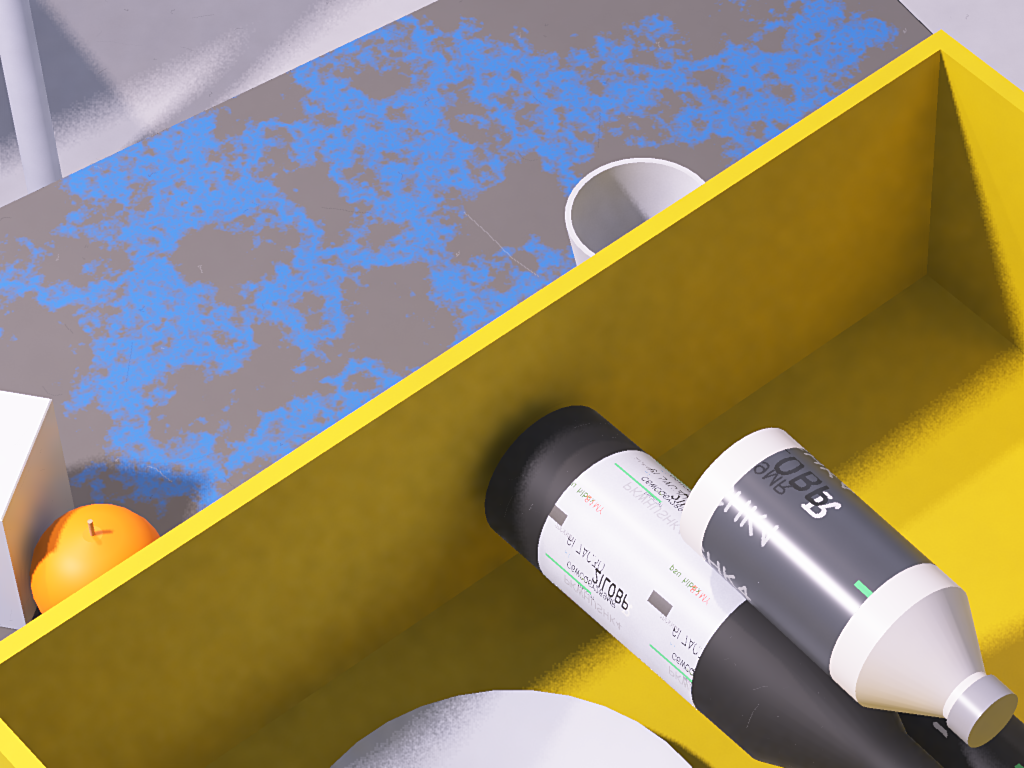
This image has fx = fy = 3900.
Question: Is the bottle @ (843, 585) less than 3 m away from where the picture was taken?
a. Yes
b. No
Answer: a

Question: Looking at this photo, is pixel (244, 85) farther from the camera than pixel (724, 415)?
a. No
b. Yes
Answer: b

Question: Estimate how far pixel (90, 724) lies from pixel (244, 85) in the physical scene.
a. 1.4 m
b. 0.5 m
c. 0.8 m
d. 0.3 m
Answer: a

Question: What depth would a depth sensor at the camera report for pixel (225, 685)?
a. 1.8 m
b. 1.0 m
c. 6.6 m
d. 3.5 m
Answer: a

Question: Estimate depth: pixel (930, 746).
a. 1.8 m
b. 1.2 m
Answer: a

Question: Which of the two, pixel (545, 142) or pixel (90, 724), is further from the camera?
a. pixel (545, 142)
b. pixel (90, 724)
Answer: a

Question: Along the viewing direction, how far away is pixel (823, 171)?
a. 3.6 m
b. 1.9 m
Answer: b

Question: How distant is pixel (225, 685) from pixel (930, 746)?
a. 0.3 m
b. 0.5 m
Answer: a

